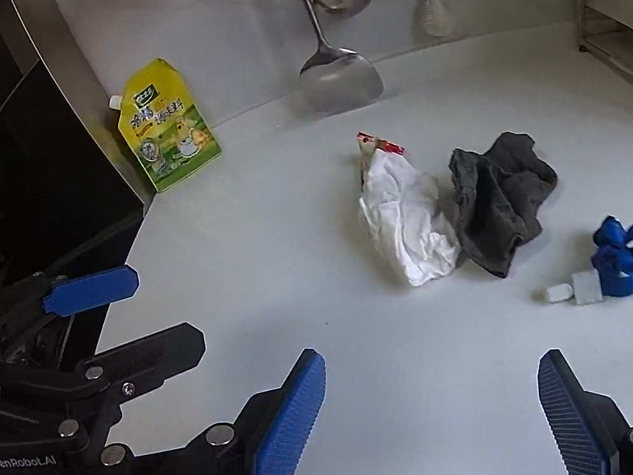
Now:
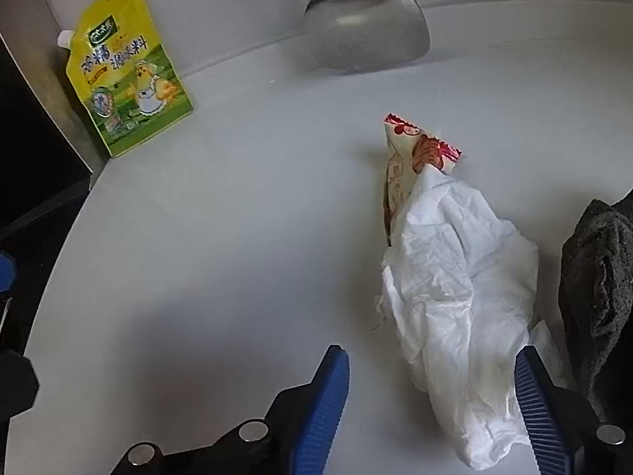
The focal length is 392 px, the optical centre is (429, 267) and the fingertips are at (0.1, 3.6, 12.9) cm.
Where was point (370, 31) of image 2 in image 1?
[343, 83]
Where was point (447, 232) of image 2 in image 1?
[388, 176]
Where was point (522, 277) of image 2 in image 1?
[429, 193]
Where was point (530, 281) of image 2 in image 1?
[433, 195]
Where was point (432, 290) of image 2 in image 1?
[381, 200]
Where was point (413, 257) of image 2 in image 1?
[373, 190]
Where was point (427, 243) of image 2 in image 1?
[379, 182]
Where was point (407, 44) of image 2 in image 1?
[368, 89]
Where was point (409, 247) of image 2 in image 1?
[370, 187]
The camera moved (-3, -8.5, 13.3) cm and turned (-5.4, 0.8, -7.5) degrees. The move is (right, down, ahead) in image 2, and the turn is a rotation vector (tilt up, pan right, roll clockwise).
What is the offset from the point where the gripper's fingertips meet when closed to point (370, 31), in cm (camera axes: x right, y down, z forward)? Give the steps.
Same point in image 1: (343, 83)
Lens distortion: too large to triangulate
Estimated depth ≈ 25.6 cm
Right of the camera ≈ -4.5 cm
Down from the camera ≈ -17.9 cm
Offset = (right, down, depth) − fingertips = (-4.5, -17.9, 25.6) − (0.1, 3.6, 12.9) = (-4.6, -21.5, 12.7) cm
Would the fingertips close on that exact spot? no
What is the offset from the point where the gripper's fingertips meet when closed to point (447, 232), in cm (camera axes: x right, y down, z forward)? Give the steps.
Same point in image 1: (388, 176)
Lens distortion: small
Without the rotation = (388, 176) rotated by (5.4, -0.8, 7.5) degrees = (396, 131)
Disparity in y = 131 − 232 = -101 px
Pixels from centre = 131 − 267 = -136 px
Depth = (focal length × move down − pixels from centre × move ahead) ÷ disparity = (392 × (-8.5) − (-136) × 13.3) ÷ (-101) = (-3332 − (-1808.8)) ÷ (-101) = -1523.2 ÷ (-101) = 15.1 cm
Right of the camera = (x − centre x) × depth ÷ focal length = (447 − 429) × 15.1 ÷ 392 = 0.7 cm
Down from the camera = (y − centre y) × depth ÷ focal length = (232 − 267) × 15.1 ÷ 392 = -1.3 cm
Offset = (right, down, depth) − fingertips = (0.7, -1.3, 15.1) − (0.1, 3.6, 12.9) = (0.6, -4.9, 2.2) cm
Would the fingertips close on that exact spot? no
